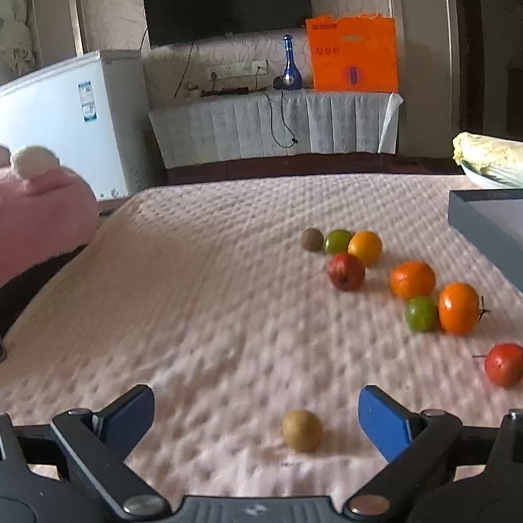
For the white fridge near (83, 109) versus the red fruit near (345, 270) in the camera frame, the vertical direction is up.
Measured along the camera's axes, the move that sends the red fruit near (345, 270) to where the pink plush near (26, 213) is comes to 13 inches left, 3 inches up and 2 inches forward.
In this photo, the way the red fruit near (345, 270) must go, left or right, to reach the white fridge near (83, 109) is left.
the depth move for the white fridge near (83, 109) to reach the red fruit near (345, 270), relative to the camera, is closer
